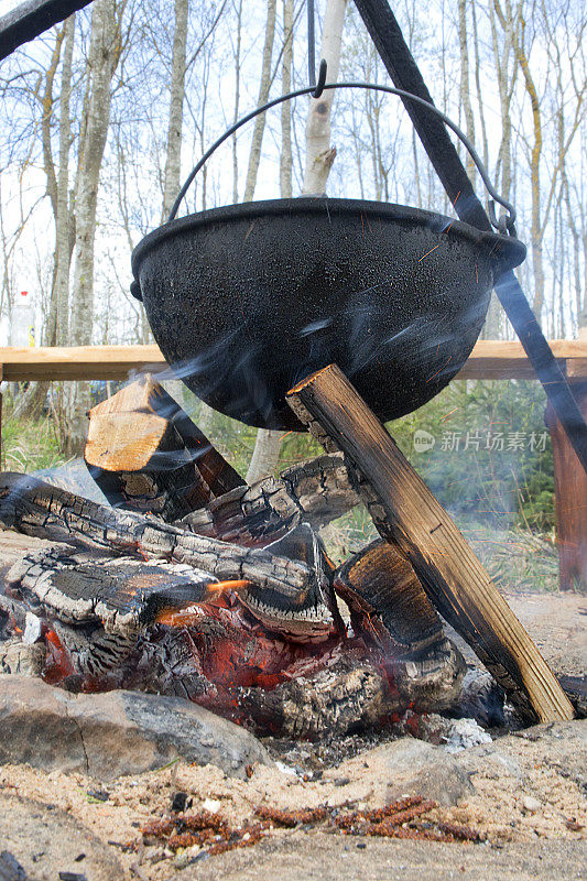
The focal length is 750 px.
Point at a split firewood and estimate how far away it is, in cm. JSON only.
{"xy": [430, 543], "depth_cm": 71.2}
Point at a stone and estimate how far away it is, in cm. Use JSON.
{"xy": [424, 772], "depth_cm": 53.8}
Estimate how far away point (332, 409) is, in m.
0.691
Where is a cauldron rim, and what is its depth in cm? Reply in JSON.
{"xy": [369, 209], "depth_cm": 64.3}
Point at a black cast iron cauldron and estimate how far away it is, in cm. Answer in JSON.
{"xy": [317, 298], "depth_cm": 66.0}
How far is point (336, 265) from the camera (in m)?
0.651
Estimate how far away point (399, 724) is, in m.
0.696
